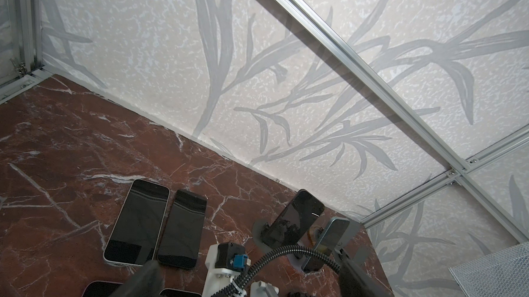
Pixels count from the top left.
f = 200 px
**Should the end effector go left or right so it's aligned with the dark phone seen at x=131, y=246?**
left

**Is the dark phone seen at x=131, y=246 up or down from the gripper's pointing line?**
down

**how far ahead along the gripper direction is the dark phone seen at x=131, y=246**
17.3cm

